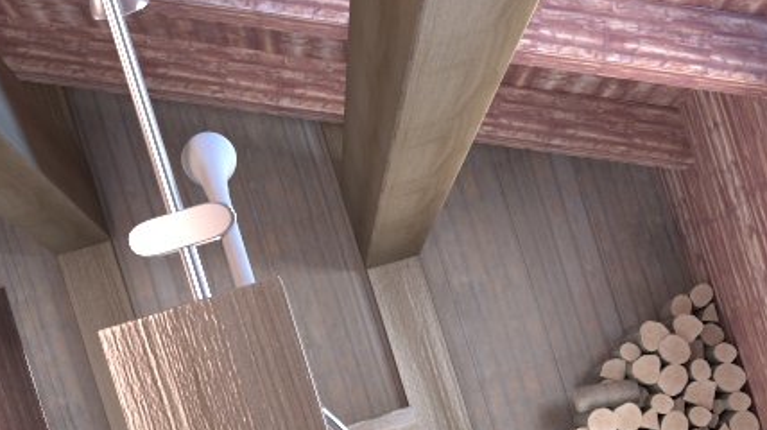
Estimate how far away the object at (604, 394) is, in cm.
733.9
